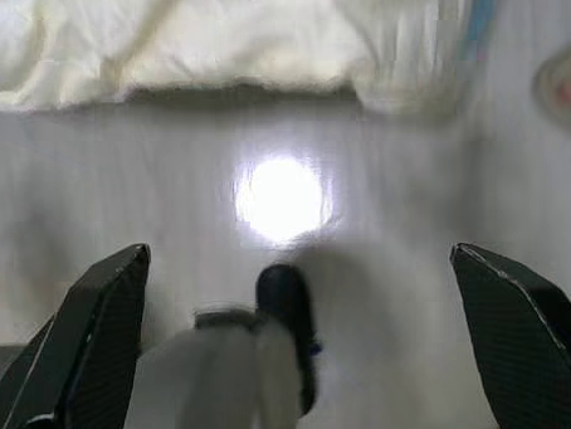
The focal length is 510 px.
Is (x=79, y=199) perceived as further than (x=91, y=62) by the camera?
Yes

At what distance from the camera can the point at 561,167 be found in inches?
23.14

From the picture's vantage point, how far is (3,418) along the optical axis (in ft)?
0.220

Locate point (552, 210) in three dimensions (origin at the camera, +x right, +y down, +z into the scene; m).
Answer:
(0.296, -0.005, 0.594)

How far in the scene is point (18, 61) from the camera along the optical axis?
0.318 meters

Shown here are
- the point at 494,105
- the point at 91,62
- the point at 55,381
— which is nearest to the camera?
the point at 55,381

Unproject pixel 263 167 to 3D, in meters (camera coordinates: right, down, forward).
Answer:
(-0.029, -0.058, 0.641)

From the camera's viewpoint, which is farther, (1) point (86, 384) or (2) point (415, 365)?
(2) point (415, 365)

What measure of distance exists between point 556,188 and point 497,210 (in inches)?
2.59

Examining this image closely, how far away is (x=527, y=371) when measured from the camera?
0.289 feet

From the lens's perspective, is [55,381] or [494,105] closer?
[55,381]

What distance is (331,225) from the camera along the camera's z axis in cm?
63.3

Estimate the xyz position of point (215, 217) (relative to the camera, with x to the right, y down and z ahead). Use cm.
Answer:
(-9.0, 0.3, 65.5)

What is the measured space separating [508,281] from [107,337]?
71 millimetres

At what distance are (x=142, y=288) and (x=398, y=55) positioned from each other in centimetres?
24.3

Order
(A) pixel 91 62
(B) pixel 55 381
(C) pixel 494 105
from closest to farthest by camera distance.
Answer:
(B) pixel 55 381 < (A) pixel 91 62 < (C) pixel 494 105

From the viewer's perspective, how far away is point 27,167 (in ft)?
2.312

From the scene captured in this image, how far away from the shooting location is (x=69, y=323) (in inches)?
3.17

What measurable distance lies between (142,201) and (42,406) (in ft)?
2.033

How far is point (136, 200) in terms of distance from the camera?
0.667 metres

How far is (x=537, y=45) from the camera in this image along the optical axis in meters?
0.571

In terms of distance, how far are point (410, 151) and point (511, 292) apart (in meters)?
0.536

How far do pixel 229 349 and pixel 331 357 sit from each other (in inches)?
15.69
